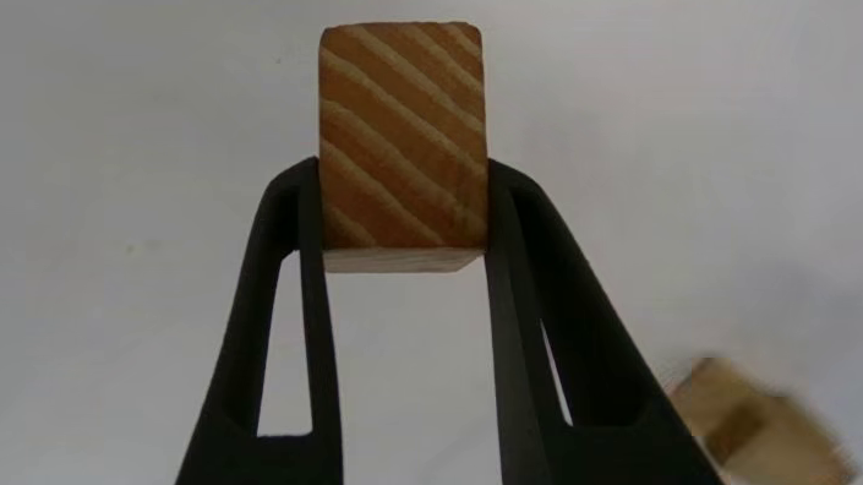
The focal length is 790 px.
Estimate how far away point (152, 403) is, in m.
0.327
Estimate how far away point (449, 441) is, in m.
0.353
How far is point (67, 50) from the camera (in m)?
0.258
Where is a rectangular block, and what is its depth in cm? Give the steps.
Pixel: (402, 71)
Endpoints: (320, 146), (485, 146)
Apparent size = 485 − 320 = 165 px
True size ≈ 2.4 cm
Depth = focal length × true size ÷ apparent size = 790 × 2.4 ÷ 165 = 11.5 cm
